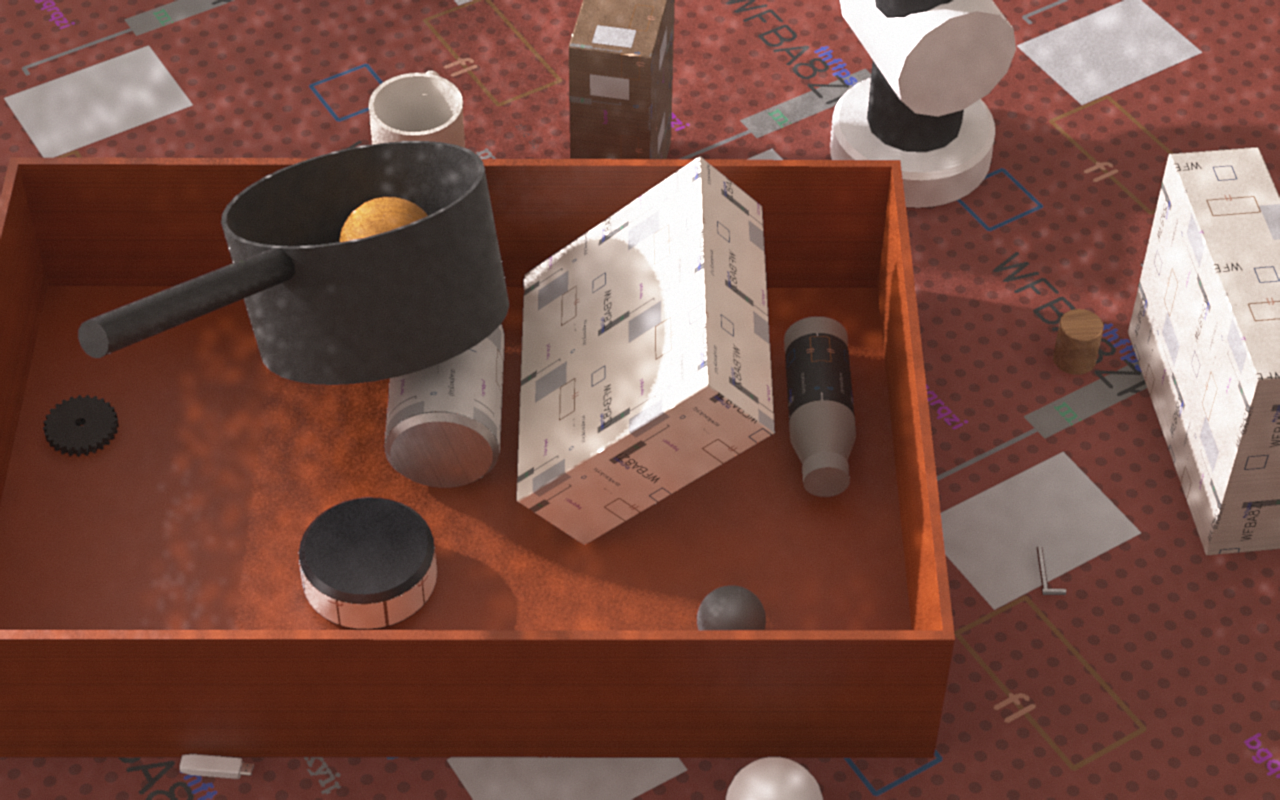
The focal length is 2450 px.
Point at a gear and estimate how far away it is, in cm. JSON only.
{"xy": [78, 436], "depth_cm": 163.0}
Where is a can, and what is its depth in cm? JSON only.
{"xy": [448, 417], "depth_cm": 155.9}
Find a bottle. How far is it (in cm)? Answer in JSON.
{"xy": [820, 402], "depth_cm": 160.8}
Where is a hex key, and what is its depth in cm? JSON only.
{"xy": [1044, 576], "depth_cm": 156.8}
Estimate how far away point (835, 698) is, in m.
1.432
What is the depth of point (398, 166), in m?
1.634
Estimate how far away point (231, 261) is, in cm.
171.6
